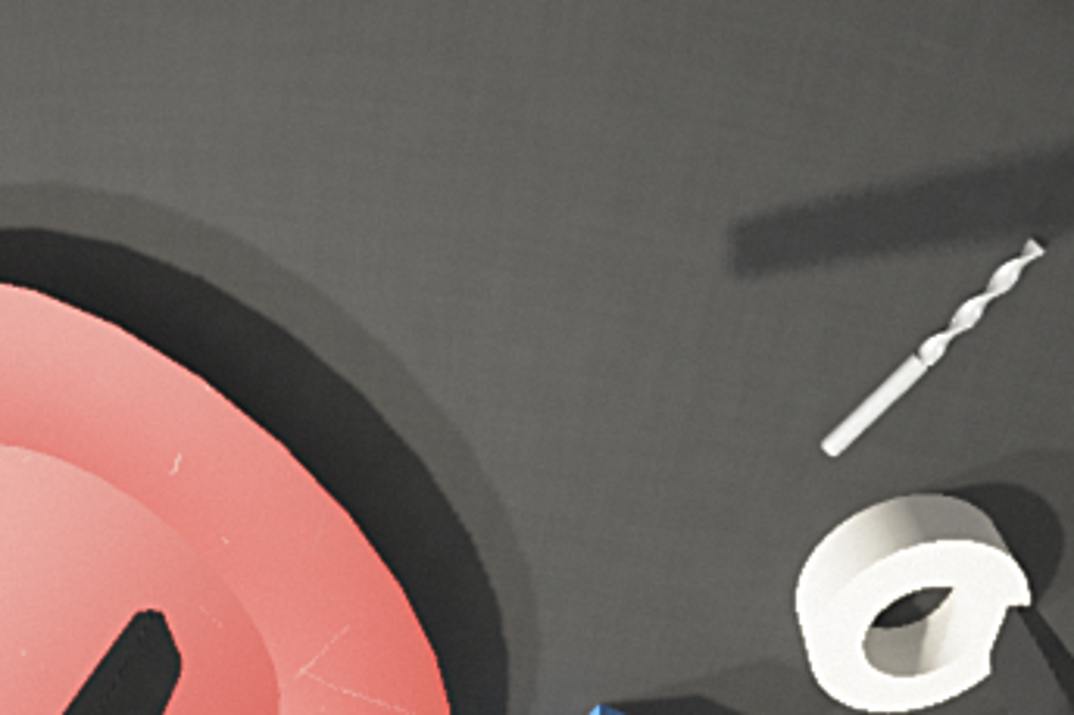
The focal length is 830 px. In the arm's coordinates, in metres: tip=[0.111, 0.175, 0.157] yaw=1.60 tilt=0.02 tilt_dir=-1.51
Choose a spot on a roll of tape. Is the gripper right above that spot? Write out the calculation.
Roll of tape: pixel (897, 563)
Spot straight below the gripper: (592, 342)
Gap right in the picture ≈ 0.070 m
Gap up in the picture ≈ -0.045 m
Picture right, in the arm's axes = (cos(yaw), sin(yaw)) = (cos(1.60), sin(1.60)) = (-0.029, 1.000)
Picture up, in the arm's axes = (-sin(yaw), cos(yaw)) = (-1.000, -0.029)
Move = gap right · picture right + gap up · picture up = 0.070 · (-0.029, 1.000) + (-0.045) · (-1.000, -0.029) = (0.043, 0.071) m
Goal = tip + move = (0.111, 0.175) + (0.043, 0.071) = (0.154, 0.246) m
Length of the move = √(0.043² + 0.071²) = 0.083 m
Lined up (within 0.02 m)? 0.083 ≥ 0.02, so no
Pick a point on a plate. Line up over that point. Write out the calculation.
Plate: pixel (70, 513)
Spot straight below the gripper: (592, 342)
Gap right in the picture ≈ -0.142 m
Gap up in the picture ≈ -0.043 m
Picture right, in the arm's axes = (cos(yaw), sin(yaw)) = (cos(1.60), sin(1.60)) = (-0.029, 1.000)
Picture up, in the arm's axes = (-sin(yaw), cos(yaw)) = (-1.000, -0.029)
Move = gap right · picture right + gap up · picture up = -0.142 · (-0.029, 1.000) + (-0.043) · (-1.000, -0.029) = (0.047, -0.141) m
Goal = tip + move = (0.111, 0.175) + (0.047, -0.141) = (0.158, 0.034) m
Length of the move = √(0.047² + (-0.141)²) = 0.149 m
Lined up already (within 0.02 m)? 0.149 ≥ 0.02, so no
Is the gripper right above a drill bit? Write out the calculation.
Drill bit: pixel (925, 354)
Spot straight below the gripper: (592, 342)
Gap right in the picture ≈ 0.073 m
Gap up in the picture ≈ 0.001 m
Picture right, in the arm's axes = (cos(yaw), sin(yaw)) = (cos(1.60), sin(1.60)) = (-0.029, 1.000)
Picture up, in the arm's axes = (-sin(yaw), cos(yaw)) = (-1.000, -0.029)
Move = gap right · picture right + gap up · picture up = 0.073 · (-0.029, 1.000) + 0.001 · (-1.000, -0.029) = (-0.003, 0.073) m
Goal = tip + move = (0.111, 0.175) + (-0.003, 0.073) = (0.108, 0.248) m
Length of the move = √((-0.003)² + 0.073²) = 0.073 m
Lined up (within 0.02 m)? 0.073 ≥ 0.02, so no
